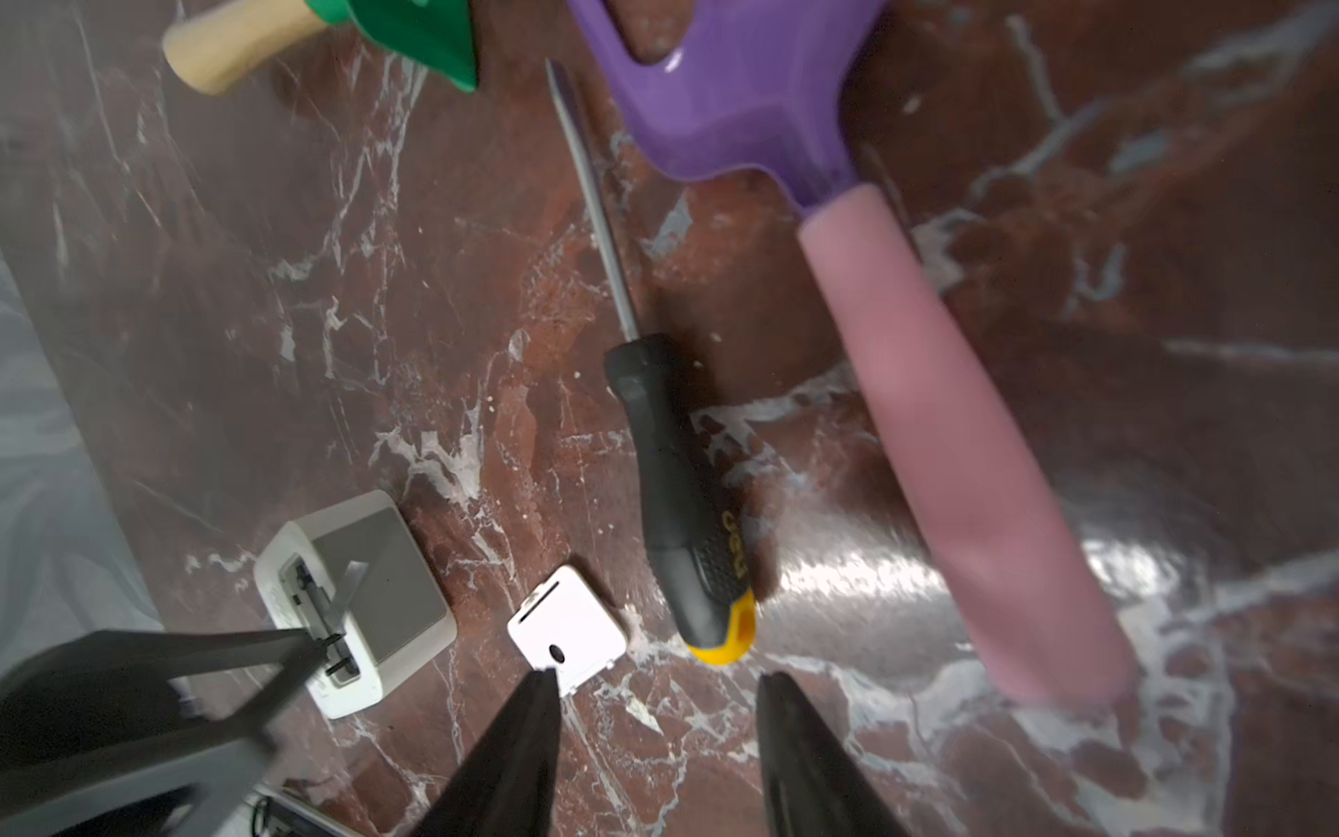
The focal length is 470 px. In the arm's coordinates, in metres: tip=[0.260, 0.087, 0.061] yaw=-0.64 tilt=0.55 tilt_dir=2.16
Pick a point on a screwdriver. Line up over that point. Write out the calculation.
Screwdriver: pixel (690, 524)
Spot straight below the gripper: (723, 594)
Error right in the picture ≈ -0.011 m
Error up in the picture ≈ 0.016 m
Picture right, in the arm's axes = (cos(yaw), sin(yaw)) = (cos(-0.64), sin(-0.64)) = (0.802, -0.597)
Picture up, in the arm's axes = (-sin(yaw), cos(yaw)) = (0.597, 0.802)
Move = error right · picture right + error up · picture up = -0.011 · (0.802, -0.597) + 0.016 · (0.597, 0.802) = (0.001, 0.019) m
Target = tip + move = (0.260, 0.087) + (0.001, 0.019) = (0.261, 0.106) m
Distance to move = √(0.001² + 0.019²) = 0.019 m
Lined up before the move (within 0.02 m)? 0.019 < 0.02, so yes
